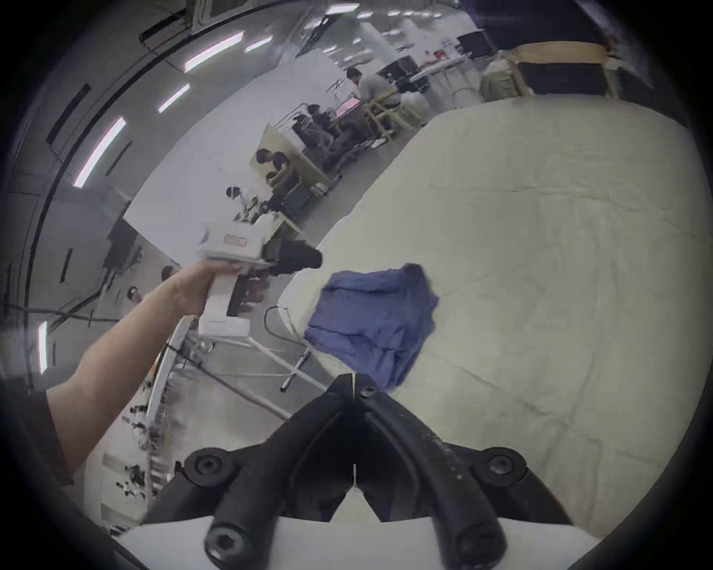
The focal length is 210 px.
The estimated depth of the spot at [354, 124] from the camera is 114.7 inches.
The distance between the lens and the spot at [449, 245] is 13.9 inches.
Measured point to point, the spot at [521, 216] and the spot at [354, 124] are 147.4 inches apart.
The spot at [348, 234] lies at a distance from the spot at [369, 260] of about 7.0 inches.
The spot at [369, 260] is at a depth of 19.3 inches.
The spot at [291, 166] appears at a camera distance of 105.3 inches.
